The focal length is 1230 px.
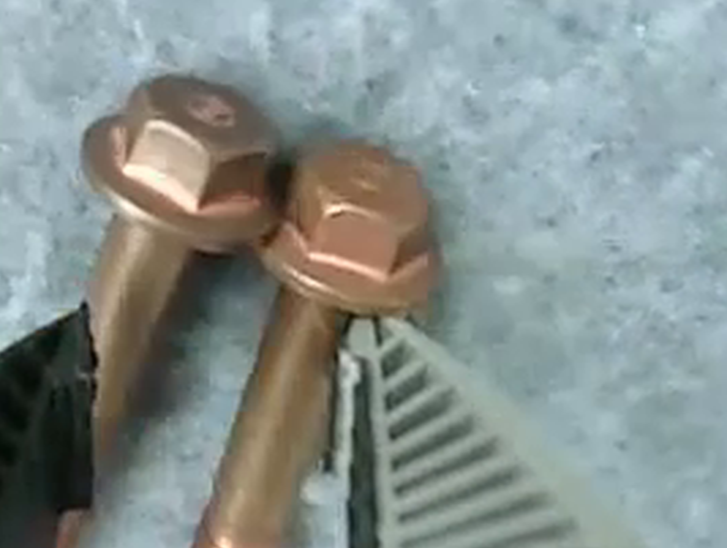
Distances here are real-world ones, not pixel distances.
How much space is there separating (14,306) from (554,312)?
6.1 centimetres

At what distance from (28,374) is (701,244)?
0.07 meters

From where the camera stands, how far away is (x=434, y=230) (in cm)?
13.8

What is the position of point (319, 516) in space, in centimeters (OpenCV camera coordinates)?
(-0.6, 3.0, 15.7)

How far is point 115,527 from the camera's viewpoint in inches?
6.09

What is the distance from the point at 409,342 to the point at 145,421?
1.50 inches

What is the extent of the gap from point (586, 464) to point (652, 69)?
2.01 inches

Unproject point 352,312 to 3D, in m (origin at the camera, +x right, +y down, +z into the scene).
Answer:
(-0.001, 0.004, 0.130)

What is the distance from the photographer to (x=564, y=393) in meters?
0.15

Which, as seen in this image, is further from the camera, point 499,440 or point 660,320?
point 660,320

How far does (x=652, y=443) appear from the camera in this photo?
6.18 inches

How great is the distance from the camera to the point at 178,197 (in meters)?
0.12

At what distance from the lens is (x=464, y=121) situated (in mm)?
132

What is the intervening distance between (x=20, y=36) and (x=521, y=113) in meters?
0.05

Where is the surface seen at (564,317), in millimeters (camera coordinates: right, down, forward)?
(22, 5, 146)

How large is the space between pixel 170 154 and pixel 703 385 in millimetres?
73

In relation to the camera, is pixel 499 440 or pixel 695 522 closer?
pixel 499 440

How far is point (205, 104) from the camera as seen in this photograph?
12.0 cm

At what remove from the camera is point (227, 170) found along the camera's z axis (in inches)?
4.59

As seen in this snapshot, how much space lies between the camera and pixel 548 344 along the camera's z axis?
0.15 m
